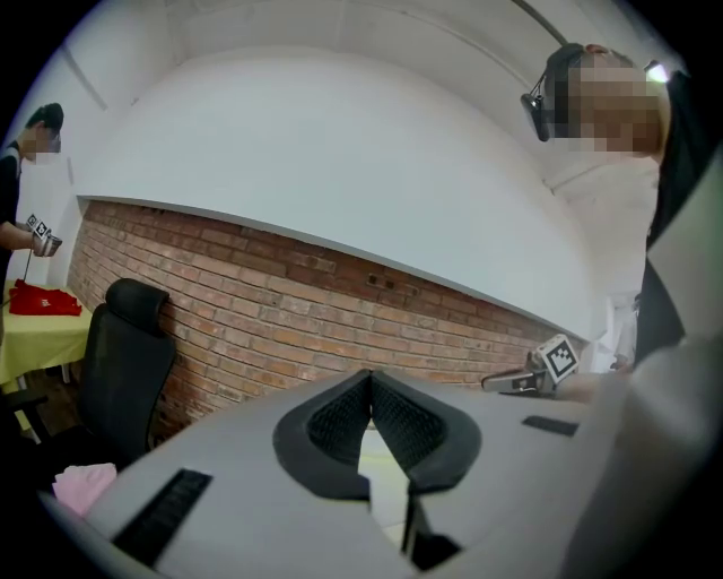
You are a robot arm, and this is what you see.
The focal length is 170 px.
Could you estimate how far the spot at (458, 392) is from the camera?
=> 6.8 centimetres
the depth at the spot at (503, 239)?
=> 72.2 centimetres
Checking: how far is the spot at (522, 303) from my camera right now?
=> 72.0 centimetres
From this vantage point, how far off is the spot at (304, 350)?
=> 59.9 centimetres
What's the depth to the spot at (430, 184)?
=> 63.5 centimetres
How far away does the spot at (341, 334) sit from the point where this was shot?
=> 63.7 centimetres
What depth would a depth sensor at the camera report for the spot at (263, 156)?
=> 48.4 centimetres
